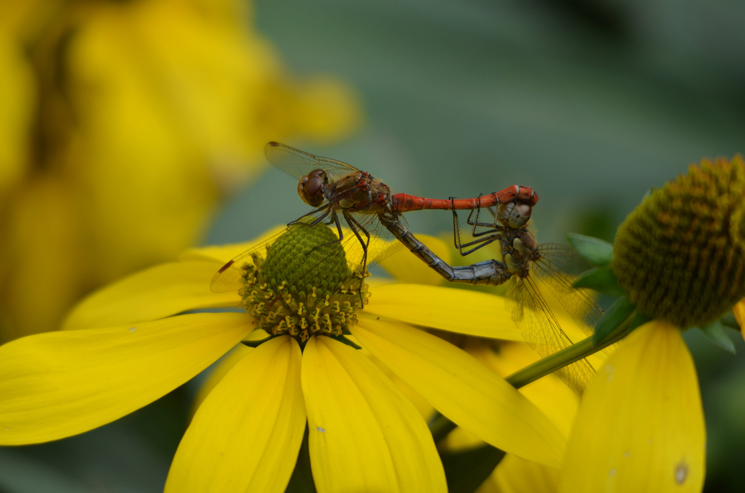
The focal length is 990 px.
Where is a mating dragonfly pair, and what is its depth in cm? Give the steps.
Pixel: (390, 225)
Endpoints: (265, 151), (602, 312)
Span in the image = sqrt((602 - 265)**2 + (312 - 151)**2) = 373 px
Actual span ~ 6.8 cm
Distance = focal length * actual span / span in the image = 990 * 6.8 / 373 = 18.0 cm
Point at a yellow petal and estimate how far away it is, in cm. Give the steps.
Pixel: (463, 390)
Endpoints: (361, 320), (560, 456)
Span in the image = sqrt((560 - 361)**2 + (456 - 320)**2) = 241 px
Actual span ~ 3.7 cm
Distance = focal length * actual span / span in the image = 990 * 3.7 / 241 = 15.2 cm
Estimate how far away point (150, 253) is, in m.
0.235
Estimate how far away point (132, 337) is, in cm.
15.7
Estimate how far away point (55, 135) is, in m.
0.238
